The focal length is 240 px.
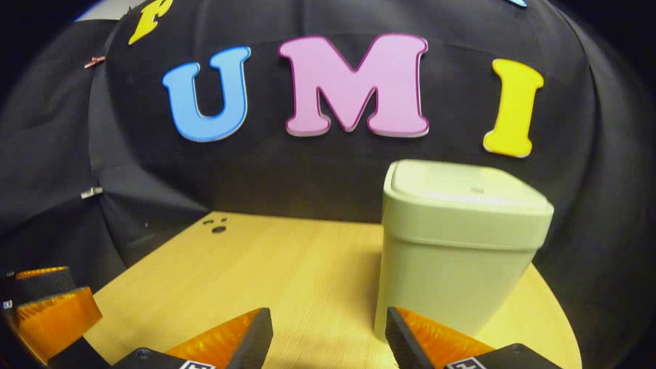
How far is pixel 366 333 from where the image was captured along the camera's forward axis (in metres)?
0.306

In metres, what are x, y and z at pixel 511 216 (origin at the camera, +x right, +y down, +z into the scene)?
(0.168, 0.026, 0.164)

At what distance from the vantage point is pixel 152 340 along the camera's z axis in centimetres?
24.7

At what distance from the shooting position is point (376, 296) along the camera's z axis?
399 mm

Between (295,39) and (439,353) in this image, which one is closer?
(439,353)

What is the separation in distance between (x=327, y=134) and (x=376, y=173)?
0.169m

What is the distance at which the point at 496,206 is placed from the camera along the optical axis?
17.1cm

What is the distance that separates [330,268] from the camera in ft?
1.657

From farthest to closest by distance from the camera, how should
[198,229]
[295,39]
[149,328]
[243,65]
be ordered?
[198,229] → [243,65] → [295,39] → [149,328]

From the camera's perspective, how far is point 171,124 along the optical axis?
1.969 feet

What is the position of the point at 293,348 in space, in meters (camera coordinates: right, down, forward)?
(-0.056, 0.293, 0.283)

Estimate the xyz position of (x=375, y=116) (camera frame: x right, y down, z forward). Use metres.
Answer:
(0.111, -0.184, 0.525)

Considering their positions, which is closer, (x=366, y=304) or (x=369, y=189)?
(x=366, y=304)

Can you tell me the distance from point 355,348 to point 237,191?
63.9 centimetres

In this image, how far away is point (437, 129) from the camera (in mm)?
502

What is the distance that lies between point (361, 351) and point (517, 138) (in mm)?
639

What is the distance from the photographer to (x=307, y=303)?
15.49 inches

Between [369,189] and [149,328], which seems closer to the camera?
[149,328]

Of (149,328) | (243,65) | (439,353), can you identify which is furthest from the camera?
(243,65)

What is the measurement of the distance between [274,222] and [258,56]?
0.594 meters

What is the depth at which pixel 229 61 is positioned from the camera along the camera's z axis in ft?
1.629

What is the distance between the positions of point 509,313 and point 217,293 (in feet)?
2.000

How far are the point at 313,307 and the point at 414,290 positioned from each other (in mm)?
239
